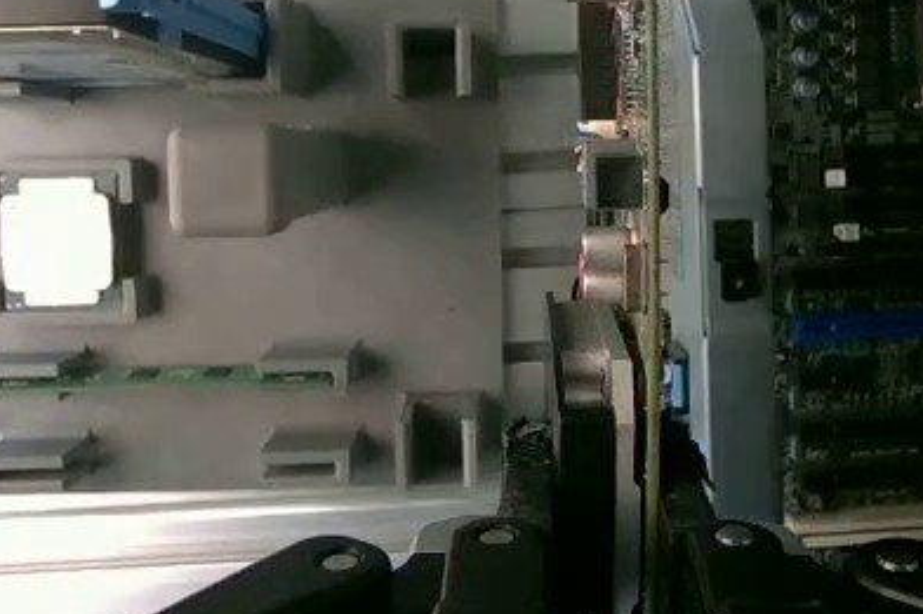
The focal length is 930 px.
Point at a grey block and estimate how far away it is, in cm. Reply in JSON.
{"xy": [241, 177], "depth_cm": 23.9}
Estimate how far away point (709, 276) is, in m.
0.221
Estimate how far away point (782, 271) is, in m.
0.374
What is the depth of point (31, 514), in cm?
38.7
